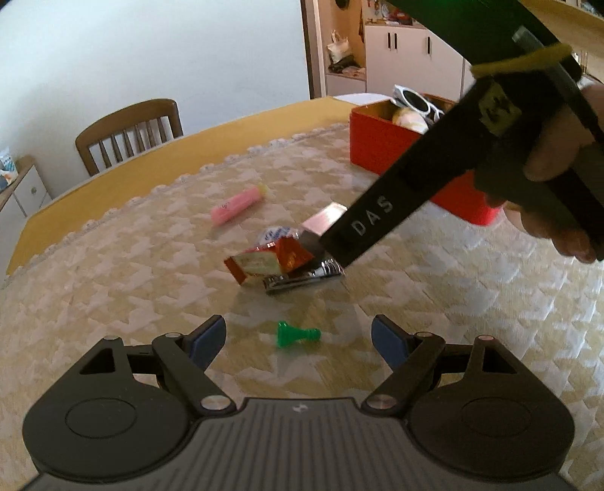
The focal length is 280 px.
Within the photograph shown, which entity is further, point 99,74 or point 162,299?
point 99,74

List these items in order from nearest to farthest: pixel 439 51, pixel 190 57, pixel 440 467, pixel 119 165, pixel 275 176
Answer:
1. pixel 440 467
2. pixel 275 176
3. pixel 119 165
4. pixel 190 57
5. pixel 439 51

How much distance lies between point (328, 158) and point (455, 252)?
0.626 ft

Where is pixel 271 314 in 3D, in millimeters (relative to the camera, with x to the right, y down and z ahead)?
(-18, 40, 177)

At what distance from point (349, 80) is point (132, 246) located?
2.826m

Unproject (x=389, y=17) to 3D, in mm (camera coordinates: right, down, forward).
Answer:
(808, -2100, 1777)

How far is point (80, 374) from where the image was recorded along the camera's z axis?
58 mm

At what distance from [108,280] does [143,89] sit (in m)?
0.975

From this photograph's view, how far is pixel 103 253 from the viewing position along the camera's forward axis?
0.239 m

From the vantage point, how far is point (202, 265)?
0.705ft

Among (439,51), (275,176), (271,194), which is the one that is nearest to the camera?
(271,194)

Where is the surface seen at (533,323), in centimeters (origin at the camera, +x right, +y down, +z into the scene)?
(16.5, 5.0, 14.4)

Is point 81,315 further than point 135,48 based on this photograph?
No

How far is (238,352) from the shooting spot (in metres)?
0.159

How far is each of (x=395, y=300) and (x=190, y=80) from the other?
3.699ft

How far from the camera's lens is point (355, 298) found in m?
0.180

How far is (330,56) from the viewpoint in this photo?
2.457m

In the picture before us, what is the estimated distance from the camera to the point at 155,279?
0.681ft

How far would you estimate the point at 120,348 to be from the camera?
80 millimetres

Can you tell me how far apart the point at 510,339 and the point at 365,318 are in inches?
4.03

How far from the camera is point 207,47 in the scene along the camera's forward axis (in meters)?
0.852

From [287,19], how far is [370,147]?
3.710ft

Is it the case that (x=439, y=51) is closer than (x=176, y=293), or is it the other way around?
(x=176, y=293)
